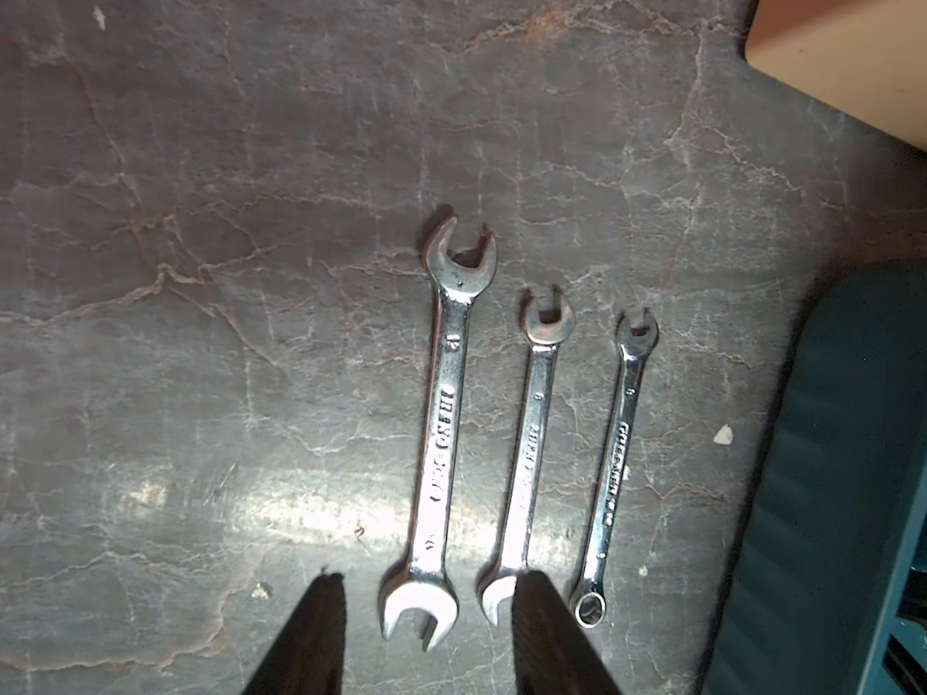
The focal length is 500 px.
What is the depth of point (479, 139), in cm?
17.7
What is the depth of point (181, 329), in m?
0.164
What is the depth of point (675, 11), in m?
0.185
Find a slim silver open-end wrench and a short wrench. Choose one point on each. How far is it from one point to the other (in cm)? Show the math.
Slim silver open-end wrench: pixel (416, 587), depth ≈ 18.9 cm
Short wrench: pixel (545, 334), depth ≈ 18.5 cm
Offset in the image plane ≈ 10.2 cm
Depth offset = 18.9 - 18.5 = 0.4 cm
Distance = √(offset in the image plane² + depth offset²) = √(10.2² + 0.4²) = 10.2 cm
